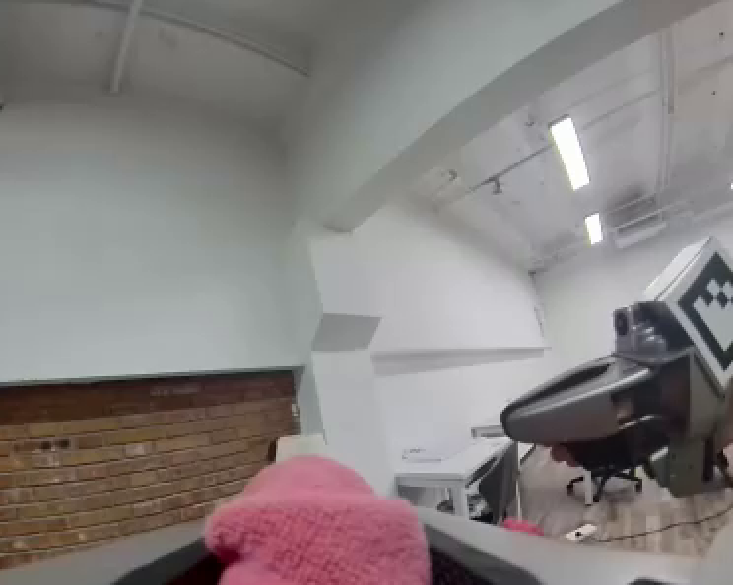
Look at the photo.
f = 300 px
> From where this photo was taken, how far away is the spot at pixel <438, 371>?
Approximately 2.38 m.
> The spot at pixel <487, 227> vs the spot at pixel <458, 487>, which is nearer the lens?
That's the spot at pixel <458, 487>.
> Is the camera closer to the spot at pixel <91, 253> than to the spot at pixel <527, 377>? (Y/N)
Y
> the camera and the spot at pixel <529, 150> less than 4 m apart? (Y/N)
Y
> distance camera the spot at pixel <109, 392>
Its depth is about 0.82 m.
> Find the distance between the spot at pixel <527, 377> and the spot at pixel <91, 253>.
My estimate is 4.84 m.
